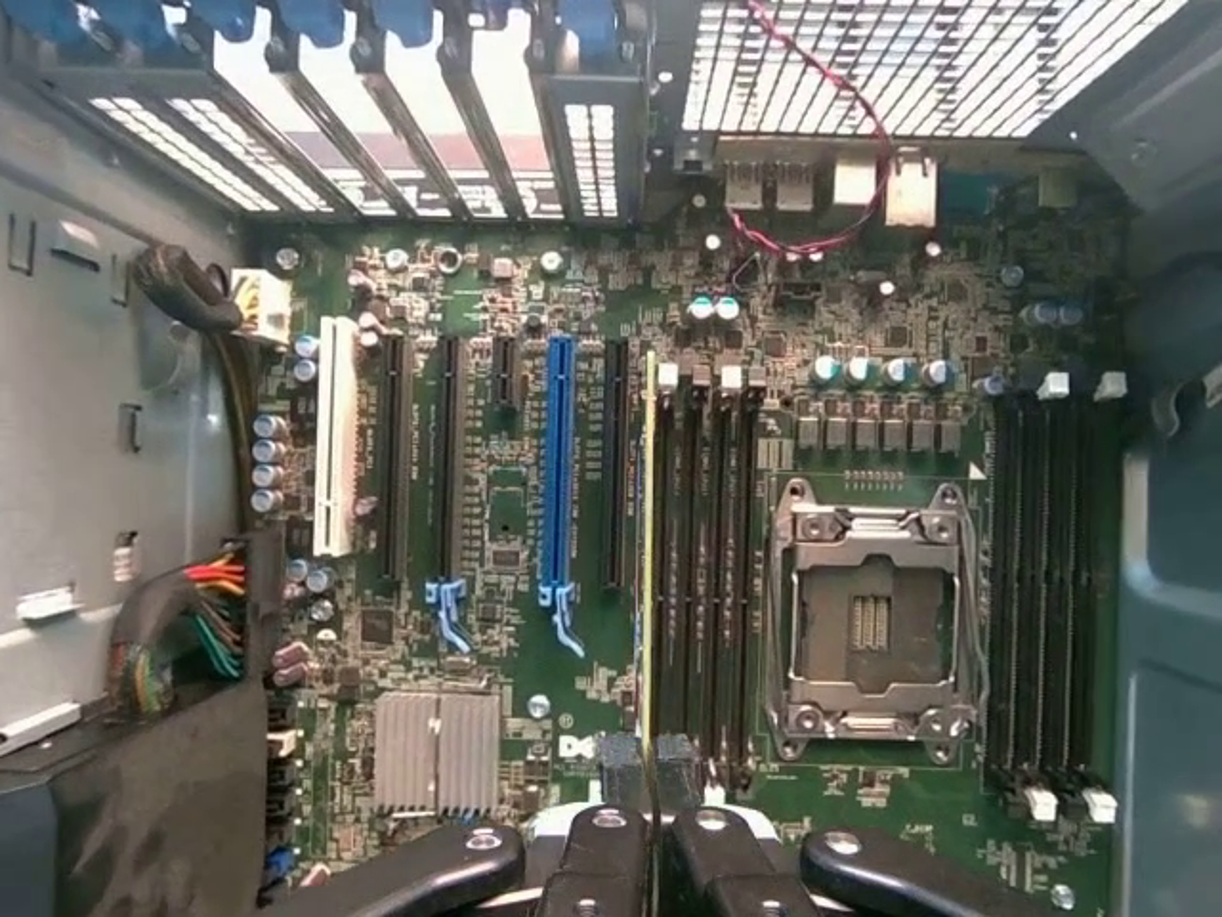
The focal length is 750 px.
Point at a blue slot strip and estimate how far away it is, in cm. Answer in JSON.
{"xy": [558, 593], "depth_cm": 27.0}
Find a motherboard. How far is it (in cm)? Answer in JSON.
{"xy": [892, 402], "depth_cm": 28.1}
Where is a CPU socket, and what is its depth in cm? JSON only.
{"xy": [871, 660], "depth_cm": 27.8}
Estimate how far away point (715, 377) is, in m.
0.280
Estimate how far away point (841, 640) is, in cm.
27.8
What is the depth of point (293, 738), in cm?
28.3
